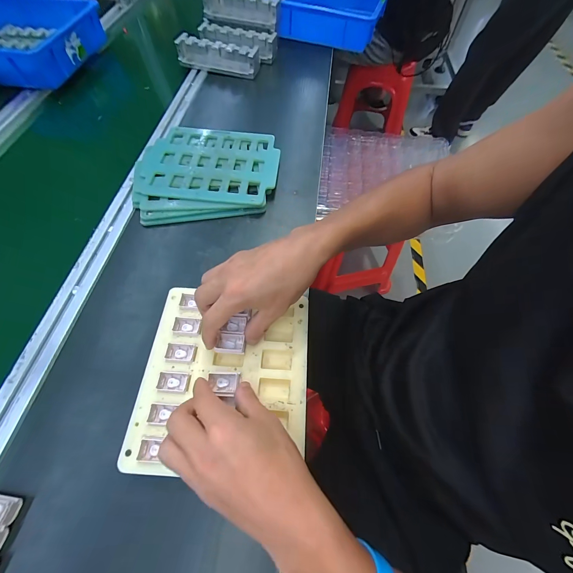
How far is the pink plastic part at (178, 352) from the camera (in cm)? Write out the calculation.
Edges: (166, 350), (195, 354)
Physical size: about 3.4 cm
Apparent size = sqrt((195 - 166)^2 + (354 - 350)^2) = 29 px
Focal length: about 270 px
Distance from the camera = focal length * physical size / apparent size = 270 * 3.4 / 29 = 31.7 cm
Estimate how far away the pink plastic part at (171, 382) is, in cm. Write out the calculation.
Edges: (158, 380), (189, 383)
Physical size: about 3.4 cm
Apparent size = sqrt((189 - 158)^2 + (383 - 380)^2) = 31 px
Distance from the camera = focal length * physical size / apparent size = 270 * 3.4 / 31 = 29.6 cm
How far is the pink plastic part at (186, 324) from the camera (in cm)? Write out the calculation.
Edges: (173, 325), (199, 327)
Physical size: about 3.2 cm
Apparent size = sqrt((199 - 173)^2 + (327 - 325)^2) = 26 px
Distance from the camera = focal length * physical size / apparent size = 270 * 3.2 / 26 = 33.2 cm
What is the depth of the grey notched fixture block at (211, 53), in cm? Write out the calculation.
Edges: (176, 48), (260, 64)
Physical size: about 20.4 cm
Apparent size = sqrt((260 - 176)^2 + (64 - 48)^2) = 86 px
Distance from the camera = focal length * physical size / apparent size = 270 * 20.4 / 86 = 64.0 cm
